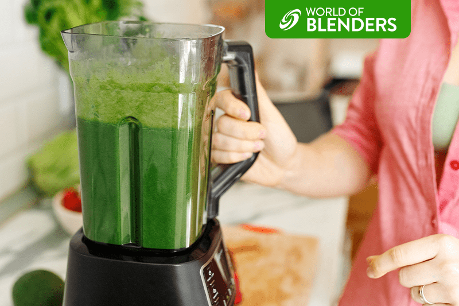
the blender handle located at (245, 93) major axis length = 19cm
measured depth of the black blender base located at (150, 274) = 66cm
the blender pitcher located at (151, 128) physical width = 18cm
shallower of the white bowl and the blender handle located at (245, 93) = the blender handle
